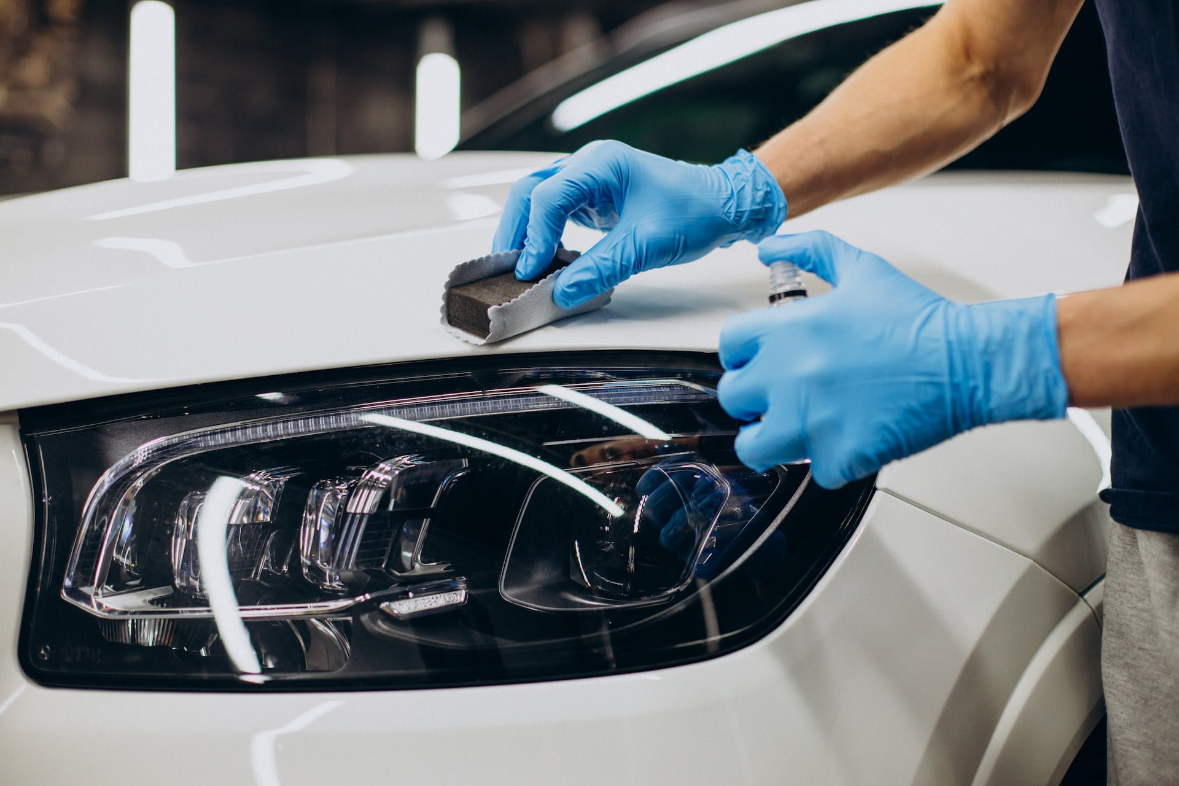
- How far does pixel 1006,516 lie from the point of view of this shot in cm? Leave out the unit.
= 63.0
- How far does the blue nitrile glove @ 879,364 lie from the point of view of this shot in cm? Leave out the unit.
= 57.4
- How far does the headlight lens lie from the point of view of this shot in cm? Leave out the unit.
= 57.3
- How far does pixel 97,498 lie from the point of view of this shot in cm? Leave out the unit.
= 56.3
